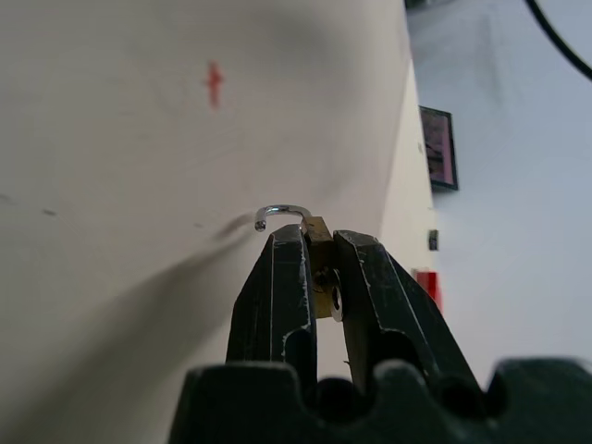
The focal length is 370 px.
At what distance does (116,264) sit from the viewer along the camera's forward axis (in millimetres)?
92

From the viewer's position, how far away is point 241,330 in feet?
0.21

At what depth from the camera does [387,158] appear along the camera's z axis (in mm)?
377

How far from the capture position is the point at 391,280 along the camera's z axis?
0.07 m

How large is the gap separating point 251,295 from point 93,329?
0.04 metres

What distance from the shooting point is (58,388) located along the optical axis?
0.268 ft

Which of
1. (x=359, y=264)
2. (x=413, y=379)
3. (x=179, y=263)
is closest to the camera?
(x=413, y=379)

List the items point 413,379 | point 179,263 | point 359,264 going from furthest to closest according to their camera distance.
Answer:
1. point 179,263
2. point 359,264
3. point 413,379

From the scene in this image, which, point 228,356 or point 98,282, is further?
point 98,282

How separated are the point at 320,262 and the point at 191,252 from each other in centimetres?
4.1

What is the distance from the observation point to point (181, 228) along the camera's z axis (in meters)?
0.11

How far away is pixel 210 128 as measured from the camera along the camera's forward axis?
12.3cm

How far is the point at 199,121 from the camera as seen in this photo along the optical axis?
0.388 feet

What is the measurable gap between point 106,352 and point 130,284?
0.68 inches

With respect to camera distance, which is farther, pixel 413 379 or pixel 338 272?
pixel 338 272

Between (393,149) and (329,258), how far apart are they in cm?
33.8

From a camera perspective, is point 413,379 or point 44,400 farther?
point 44,400

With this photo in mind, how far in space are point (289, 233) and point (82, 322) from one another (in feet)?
0.17

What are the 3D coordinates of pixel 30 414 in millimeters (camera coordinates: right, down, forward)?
(-55, 41, 77)

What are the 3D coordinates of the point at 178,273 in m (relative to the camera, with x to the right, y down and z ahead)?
(-0.033, 0.015, 0.107)

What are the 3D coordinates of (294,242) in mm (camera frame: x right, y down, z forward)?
(1, 5, 84)

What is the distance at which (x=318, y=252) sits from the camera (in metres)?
0.10

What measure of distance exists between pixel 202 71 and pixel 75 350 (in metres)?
0.09
